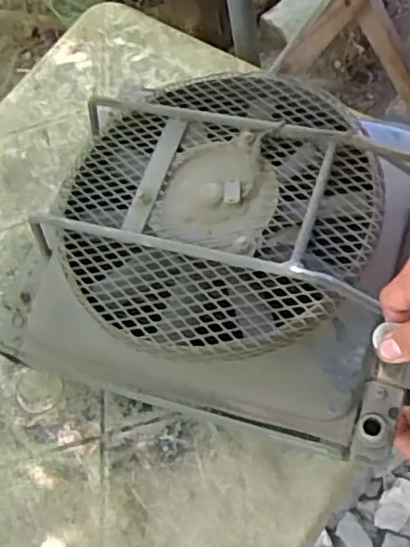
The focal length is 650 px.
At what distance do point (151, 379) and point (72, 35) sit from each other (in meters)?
0.524

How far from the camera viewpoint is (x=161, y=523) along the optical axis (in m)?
0.577

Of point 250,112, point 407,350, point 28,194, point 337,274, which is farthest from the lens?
point 28,194

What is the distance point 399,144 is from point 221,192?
0.580ft

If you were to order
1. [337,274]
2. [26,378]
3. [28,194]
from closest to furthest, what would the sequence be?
[337,274] < [26,378] < [28,194]

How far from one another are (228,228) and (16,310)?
22.9 centimetres

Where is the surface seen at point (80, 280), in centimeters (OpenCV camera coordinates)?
(-10.0, 0.6, 53.0)

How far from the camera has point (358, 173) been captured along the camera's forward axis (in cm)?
51.9

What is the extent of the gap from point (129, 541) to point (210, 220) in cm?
29.7

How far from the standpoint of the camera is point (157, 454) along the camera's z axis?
1.989ft

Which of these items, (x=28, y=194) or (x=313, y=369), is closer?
(x=313, y=369)

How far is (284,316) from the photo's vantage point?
47.6cm

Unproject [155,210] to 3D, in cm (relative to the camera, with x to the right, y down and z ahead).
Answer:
(-4.0, -5.1, 54.0)

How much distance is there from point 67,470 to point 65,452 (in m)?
0.018

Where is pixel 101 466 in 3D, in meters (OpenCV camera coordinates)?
(-0.097, 0.182, 0.611)

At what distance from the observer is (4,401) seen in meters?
0.662

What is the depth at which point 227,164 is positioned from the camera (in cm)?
54.2

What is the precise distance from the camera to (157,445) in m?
0.610

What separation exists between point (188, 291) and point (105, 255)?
0.082 metres

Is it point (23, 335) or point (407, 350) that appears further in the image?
point (23, 335)

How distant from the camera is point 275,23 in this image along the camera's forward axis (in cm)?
172.2

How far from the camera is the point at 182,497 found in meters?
0.584

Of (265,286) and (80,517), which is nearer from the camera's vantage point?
(265,286)
